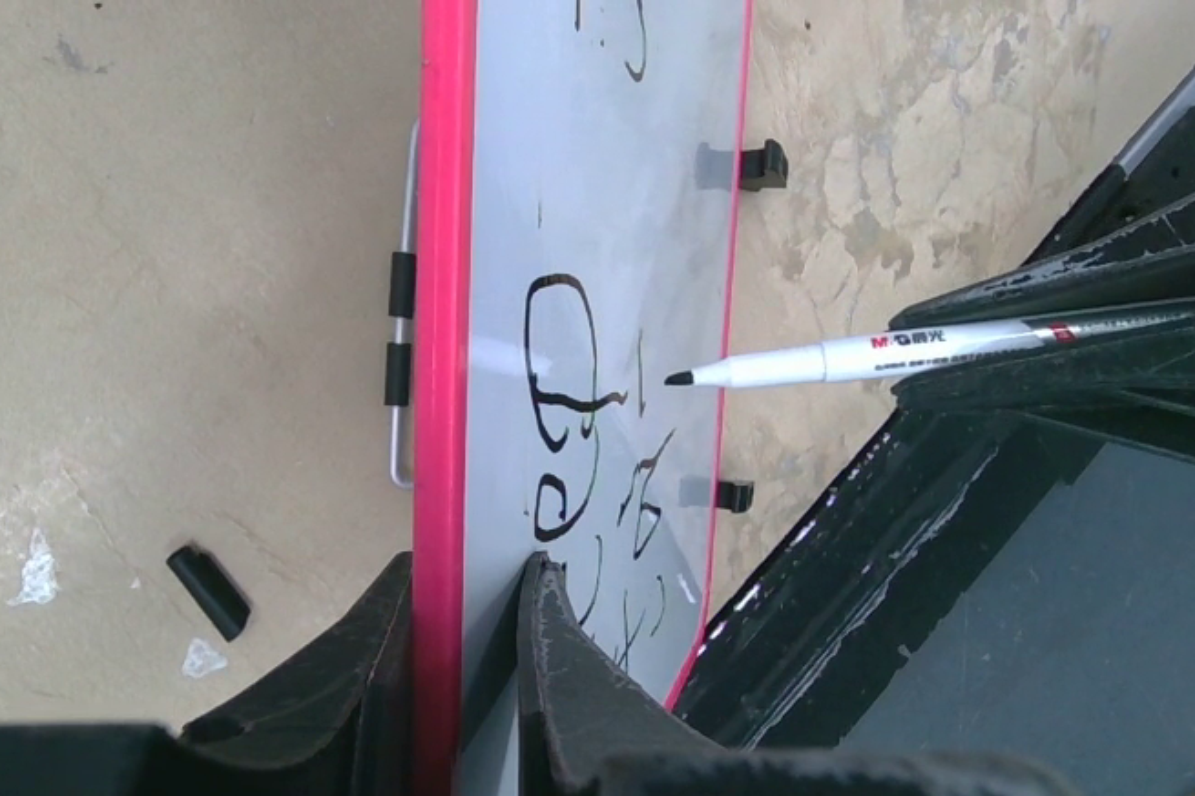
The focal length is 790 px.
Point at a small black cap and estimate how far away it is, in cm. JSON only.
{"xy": [207, 592], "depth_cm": 31.1}
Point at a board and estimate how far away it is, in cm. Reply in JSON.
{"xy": [604, 183], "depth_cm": 17.2}
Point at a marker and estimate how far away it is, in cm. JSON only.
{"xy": [860, 355], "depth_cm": 17.6}
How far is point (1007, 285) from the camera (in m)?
0.163
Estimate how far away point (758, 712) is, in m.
0.415
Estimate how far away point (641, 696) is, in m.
0.087
